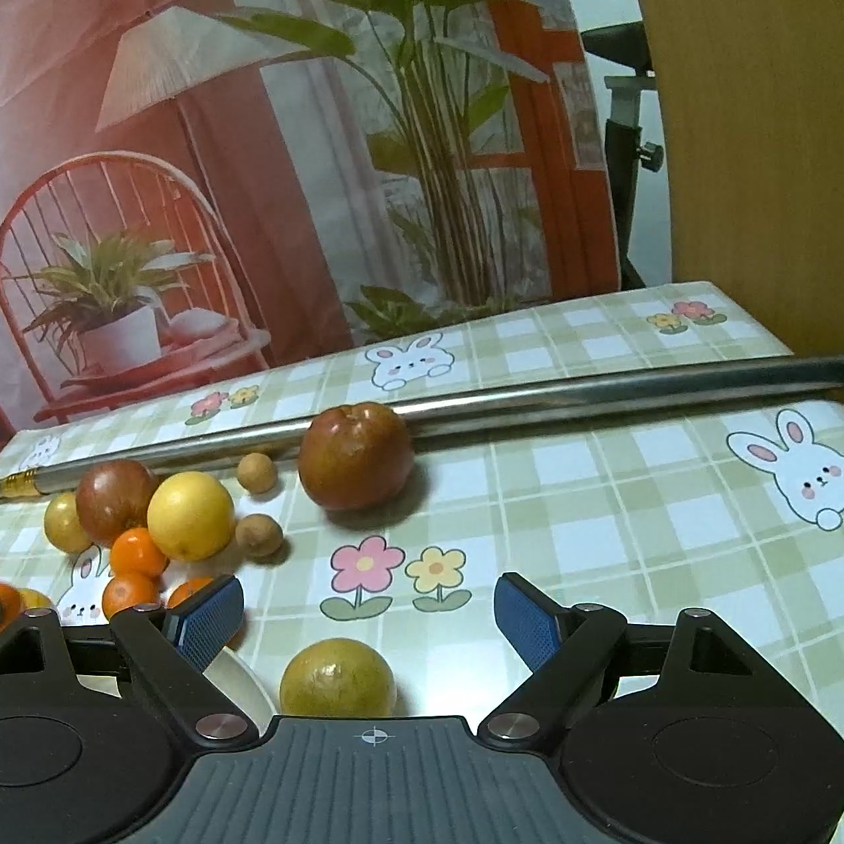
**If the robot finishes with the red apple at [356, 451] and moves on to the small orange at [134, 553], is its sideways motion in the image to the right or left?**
left

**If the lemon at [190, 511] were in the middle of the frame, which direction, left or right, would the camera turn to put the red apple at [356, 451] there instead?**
right

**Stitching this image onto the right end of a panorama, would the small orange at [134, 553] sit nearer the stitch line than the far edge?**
yes

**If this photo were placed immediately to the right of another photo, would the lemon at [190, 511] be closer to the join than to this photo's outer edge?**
yes

